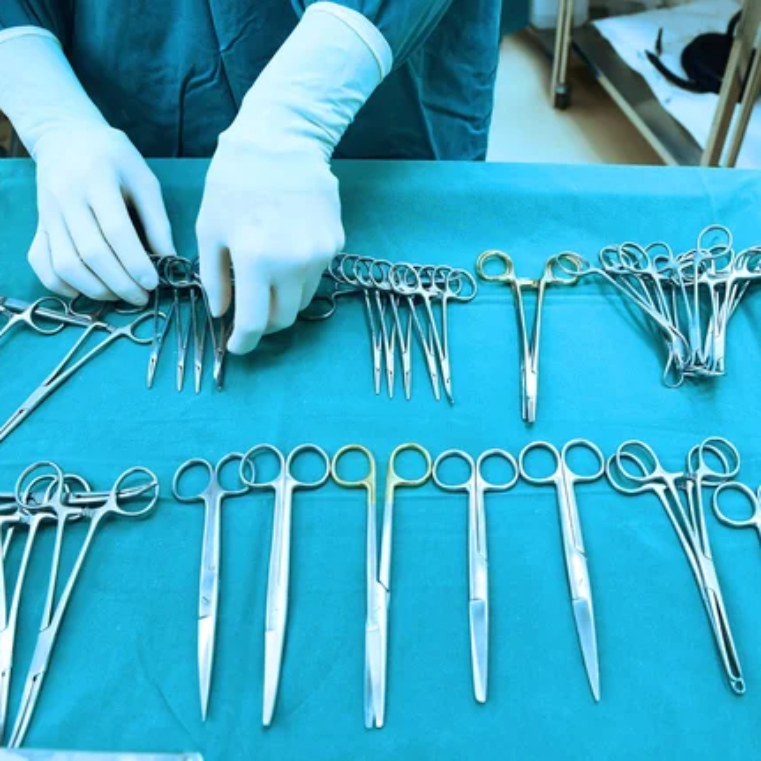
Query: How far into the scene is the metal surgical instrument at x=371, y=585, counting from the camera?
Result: About 0.613 m
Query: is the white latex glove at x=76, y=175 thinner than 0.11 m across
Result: Yes
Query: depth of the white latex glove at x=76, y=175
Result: About 0.738 m
